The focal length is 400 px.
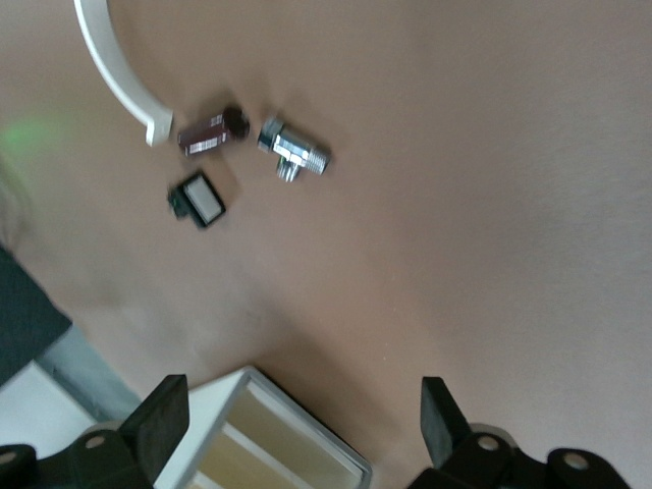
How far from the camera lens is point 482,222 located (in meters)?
0.305

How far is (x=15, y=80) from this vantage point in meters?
0.416

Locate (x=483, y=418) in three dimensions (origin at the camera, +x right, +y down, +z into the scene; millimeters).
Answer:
(177, 195, 450)

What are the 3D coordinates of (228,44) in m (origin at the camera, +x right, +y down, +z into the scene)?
(-0.076, -0.156, 0.298)

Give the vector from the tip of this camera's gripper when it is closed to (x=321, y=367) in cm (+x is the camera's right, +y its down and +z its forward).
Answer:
(0.0, 9.3, 35.4)

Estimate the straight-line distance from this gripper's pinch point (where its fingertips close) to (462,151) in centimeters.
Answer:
20.3

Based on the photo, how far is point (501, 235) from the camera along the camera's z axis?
30.5 centimetres

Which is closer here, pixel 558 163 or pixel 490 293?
pixel 558 163

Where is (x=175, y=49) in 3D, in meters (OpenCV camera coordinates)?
(-0.125, -0.162, 0.319)

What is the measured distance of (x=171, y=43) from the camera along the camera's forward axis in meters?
0.317

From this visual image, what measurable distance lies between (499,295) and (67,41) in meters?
0.449

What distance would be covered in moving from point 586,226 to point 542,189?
42 millimetres

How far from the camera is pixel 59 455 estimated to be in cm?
10.6

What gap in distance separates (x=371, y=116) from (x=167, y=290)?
402 millimetres

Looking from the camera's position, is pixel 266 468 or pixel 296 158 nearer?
pixel 296 158

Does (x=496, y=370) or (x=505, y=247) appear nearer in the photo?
(x=505, y=247)

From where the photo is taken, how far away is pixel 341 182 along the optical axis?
33.4 cm

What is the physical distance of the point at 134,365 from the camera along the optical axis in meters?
0.779

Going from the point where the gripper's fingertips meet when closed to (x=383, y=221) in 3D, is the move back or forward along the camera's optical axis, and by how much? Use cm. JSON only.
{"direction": "forward", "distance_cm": 17.7}

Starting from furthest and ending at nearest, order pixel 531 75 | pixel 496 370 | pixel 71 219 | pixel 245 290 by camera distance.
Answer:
1. pixel 71 219
2. pixel 245 290
3. pixel 496 370
4. pixel 531 75

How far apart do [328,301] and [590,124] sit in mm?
284

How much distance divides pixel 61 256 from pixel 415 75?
61.1 cm

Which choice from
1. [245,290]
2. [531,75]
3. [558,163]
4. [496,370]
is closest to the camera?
[531,75]

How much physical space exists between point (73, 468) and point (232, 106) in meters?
0.291

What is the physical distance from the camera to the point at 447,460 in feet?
0.317

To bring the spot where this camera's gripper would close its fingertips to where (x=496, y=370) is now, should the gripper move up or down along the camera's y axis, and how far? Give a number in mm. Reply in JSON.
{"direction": "down", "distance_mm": 60}

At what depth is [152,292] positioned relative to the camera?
0.576 m
